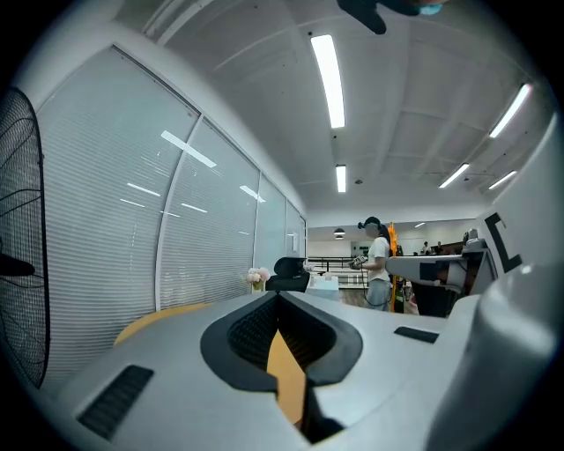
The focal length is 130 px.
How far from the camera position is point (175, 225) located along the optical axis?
821 mm

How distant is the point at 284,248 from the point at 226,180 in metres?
1.758

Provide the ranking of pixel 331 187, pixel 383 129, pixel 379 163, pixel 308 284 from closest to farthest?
pixel 308 284 < pixel 383 129 < pixel 379 163 < pixel 331 187

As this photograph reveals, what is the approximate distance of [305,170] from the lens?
12.060 ft

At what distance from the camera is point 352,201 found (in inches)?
174.71

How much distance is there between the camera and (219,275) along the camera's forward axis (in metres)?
1.160

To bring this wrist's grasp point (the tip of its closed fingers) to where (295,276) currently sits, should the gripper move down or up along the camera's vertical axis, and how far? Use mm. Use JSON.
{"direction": "down", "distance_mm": 395}

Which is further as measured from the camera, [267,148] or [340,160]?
[340,160]

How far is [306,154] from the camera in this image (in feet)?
10.126

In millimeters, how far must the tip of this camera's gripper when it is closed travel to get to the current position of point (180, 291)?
1104

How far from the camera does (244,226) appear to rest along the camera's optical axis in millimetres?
1557

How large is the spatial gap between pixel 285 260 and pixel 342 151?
336.5 centimetres

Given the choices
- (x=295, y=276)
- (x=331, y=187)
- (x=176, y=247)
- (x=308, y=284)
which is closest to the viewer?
(x=176, y=247)

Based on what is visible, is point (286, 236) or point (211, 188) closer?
point (211, 188)

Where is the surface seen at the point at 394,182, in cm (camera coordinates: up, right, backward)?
(155.8, 413.6, -387.0)

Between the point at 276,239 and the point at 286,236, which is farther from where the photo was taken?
the point at 286,236

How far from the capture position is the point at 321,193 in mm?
4771

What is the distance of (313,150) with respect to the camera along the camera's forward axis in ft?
9.636

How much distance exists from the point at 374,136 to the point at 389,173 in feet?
6.077

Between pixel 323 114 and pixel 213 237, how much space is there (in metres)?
2.787

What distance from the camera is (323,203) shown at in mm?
4759

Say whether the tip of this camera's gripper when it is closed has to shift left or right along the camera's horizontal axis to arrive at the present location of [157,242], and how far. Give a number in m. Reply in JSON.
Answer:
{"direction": "left", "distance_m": 0.826}

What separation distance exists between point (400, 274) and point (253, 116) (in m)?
2.575

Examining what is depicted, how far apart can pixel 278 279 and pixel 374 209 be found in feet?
15.193

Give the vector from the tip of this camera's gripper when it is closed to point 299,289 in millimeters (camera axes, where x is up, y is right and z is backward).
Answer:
(-571, 169, -1103)

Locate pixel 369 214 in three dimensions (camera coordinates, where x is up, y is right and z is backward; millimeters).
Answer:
(381, 3107, -4155)

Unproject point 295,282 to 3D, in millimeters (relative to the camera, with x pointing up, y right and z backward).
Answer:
(-529, 136, -1171)
